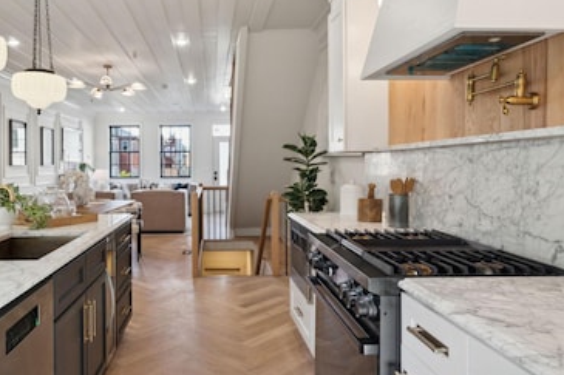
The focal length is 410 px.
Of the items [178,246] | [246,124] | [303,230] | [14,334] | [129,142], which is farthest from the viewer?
[129,142]

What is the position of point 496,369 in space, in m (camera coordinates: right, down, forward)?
(0.45, 0.39, 1.01)

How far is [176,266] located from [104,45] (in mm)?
3009

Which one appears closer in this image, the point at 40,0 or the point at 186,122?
the point at 40,0

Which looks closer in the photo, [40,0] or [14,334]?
[14,334]

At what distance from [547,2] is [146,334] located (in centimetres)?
308

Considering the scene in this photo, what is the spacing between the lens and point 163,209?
7573mm

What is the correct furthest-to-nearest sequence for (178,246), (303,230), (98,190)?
1. (98,190)
2. (178,246)
3. (303,230)

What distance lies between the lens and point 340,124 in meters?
3.07

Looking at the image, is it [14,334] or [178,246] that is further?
[178,246]

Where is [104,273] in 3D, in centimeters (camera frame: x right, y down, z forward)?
(-106, 51, 235)

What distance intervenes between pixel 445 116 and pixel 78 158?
10137mm

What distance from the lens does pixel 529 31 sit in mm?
1509

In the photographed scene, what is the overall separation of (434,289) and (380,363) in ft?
1.16

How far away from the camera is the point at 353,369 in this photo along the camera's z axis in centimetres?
170

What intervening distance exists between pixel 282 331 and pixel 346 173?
1.67 m

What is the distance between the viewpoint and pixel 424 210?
2.54 meters

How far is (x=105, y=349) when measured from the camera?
241 cm

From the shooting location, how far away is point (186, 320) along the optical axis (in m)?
3.44

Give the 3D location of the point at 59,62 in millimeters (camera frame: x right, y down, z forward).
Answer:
(-3347, -1876, 5639)

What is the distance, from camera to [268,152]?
18.8 ft

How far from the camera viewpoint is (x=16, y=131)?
6.92 m

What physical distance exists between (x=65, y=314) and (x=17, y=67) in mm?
5664
